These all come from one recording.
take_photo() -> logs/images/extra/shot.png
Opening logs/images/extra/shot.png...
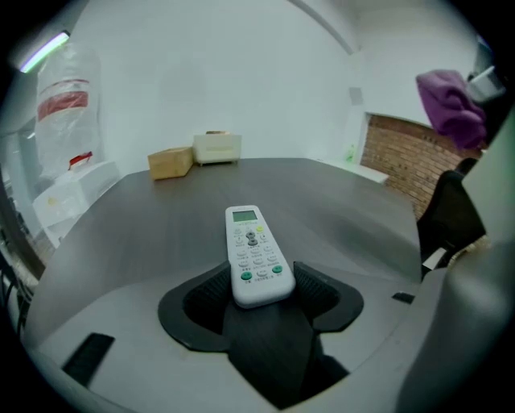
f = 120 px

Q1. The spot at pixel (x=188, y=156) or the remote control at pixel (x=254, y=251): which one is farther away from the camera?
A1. the spot at pixel (x=188, y=156)

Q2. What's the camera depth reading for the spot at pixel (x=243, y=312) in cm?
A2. 7.6 cm

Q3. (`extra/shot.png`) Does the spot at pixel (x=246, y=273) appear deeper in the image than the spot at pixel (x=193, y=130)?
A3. nope

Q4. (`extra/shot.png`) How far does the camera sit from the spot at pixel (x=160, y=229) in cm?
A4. 14.4 cm

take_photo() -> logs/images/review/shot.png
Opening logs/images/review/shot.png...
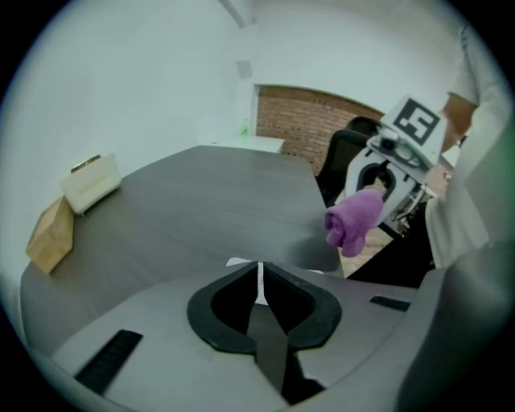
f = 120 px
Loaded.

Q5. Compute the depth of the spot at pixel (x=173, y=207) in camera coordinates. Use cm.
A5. 24.9 cm

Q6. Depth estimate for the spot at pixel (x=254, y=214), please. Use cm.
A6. 25.4 cm

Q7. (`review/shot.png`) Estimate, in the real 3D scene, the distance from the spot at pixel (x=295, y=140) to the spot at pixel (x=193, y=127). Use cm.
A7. 124.7 cm

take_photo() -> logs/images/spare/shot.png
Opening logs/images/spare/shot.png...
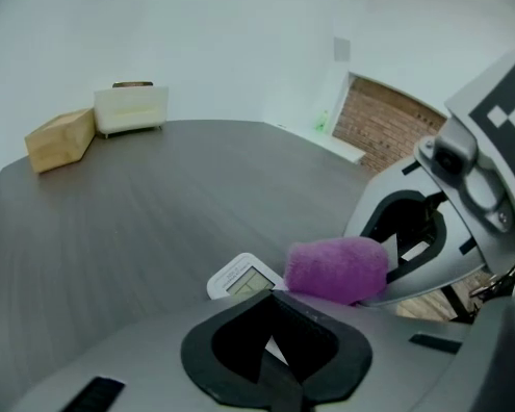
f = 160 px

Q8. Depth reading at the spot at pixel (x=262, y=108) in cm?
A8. 85.4 cm

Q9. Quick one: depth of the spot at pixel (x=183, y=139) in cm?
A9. 39.6 cm

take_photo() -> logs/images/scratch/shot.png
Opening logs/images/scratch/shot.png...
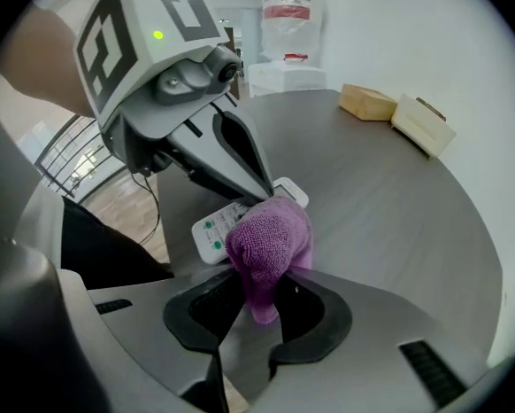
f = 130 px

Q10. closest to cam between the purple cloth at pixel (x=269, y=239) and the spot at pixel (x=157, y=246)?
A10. the purple cloth at pixel (x=269, y=239)

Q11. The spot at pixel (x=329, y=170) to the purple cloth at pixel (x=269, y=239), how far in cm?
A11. 17.5 cm

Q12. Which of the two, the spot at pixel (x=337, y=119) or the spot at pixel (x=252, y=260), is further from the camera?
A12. the spot at pixel (x=337, y=119)

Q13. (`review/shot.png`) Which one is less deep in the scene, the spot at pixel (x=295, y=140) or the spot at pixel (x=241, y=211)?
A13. the spot at pixel (x=241, y=211)

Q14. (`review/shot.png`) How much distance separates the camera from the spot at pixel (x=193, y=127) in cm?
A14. 70.1 cm

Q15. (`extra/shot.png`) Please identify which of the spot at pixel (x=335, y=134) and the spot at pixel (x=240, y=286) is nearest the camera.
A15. the spot at pixel (x=240, y=286)

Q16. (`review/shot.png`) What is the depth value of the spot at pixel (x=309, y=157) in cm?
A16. 153.6 cm

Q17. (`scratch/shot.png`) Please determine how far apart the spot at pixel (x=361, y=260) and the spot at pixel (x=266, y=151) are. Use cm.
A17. 21.7 cm

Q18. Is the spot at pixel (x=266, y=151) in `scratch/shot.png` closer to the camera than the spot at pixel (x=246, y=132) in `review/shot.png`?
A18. yep

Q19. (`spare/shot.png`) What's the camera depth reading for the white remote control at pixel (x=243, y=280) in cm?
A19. 11.2 cm

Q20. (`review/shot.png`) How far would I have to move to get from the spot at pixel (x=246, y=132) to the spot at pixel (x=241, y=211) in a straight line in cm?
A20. 143.0 cm

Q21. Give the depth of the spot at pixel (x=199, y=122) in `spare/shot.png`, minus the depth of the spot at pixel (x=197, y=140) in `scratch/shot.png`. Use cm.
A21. 51.7 cm

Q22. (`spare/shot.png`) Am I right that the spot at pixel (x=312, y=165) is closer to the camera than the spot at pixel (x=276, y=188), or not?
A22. nope

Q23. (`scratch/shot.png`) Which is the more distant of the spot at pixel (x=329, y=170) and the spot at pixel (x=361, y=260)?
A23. the spot at pixel (x=329, y=170)

